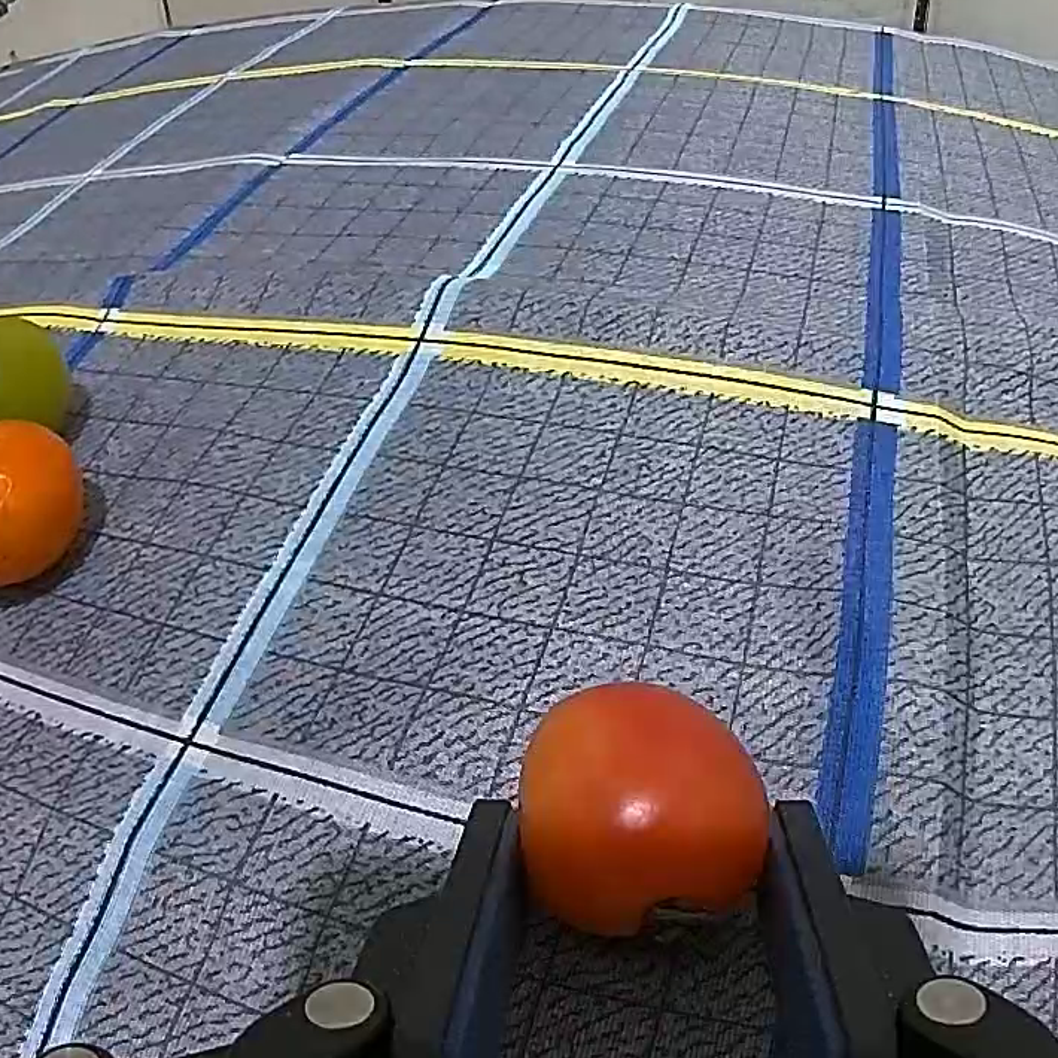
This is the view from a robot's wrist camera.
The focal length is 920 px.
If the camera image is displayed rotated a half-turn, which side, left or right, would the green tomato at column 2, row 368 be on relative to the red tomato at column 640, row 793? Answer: right
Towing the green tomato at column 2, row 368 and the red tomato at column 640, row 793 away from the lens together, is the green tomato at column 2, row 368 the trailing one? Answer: no
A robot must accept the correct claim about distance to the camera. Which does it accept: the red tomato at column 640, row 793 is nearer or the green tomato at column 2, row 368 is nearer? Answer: the red tomato is nearer
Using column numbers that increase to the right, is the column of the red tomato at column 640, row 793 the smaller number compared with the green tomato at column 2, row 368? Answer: no
